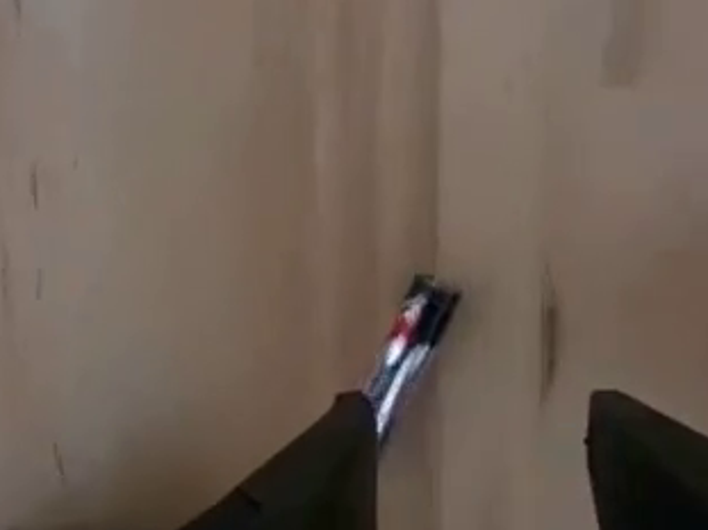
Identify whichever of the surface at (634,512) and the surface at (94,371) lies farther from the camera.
It's the surface at (94,371).

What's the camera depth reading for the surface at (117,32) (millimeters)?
It's roughly 153 millimetres from the lens.

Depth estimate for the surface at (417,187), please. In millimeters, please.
Estimated at 144 millimetres.

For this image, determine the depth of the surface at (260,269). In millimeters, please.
About 153 millimetres from the camera.

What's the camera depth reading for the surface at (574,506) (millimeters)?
The surface at (574,506) sits about 146 millimetres away.

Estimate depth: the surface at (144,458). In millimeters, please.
Close to 165 millimetres.

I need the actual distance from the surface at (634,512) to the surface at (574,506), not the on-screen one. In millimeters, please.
My estimate is 66 millimetres.

